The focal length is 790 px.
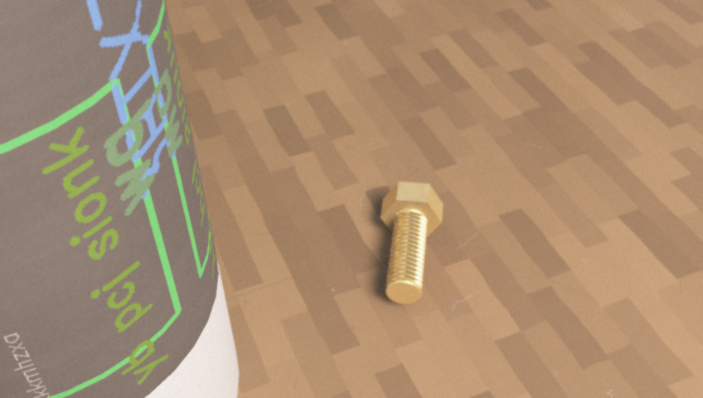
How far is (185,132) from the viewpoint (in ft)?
0.471

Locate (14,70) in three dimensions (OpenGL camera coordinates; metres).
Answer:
(-0.042, 0.016, -0.099)

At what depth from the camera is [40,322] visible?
0.415ft

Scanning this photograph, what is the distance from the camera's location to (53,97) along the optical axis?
0.346 feet

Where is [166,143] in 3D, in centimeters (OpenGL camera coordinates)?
(-3.1, 0.9, -13.3)

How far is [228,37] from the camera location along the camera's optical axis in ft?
1.037

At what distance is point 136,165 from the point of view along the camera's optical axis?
125mm

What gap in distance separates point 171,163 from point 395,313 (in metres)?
0.100

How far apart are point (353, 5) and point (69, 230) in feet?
0.767

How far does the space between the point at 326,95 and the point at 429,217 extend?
3.09 inches

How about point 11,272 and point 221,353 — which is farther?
point 221,353

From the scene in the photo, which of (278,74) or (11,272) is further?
(278,74)

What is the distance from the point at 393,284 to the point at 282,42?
0.138 meters

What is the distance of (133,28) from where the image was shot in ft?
0.378

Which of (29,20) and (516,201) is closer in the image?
(29,20)

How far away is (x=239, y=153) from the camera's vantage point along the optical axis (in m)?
0.266

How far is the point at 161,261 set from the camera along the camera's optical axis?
141mm
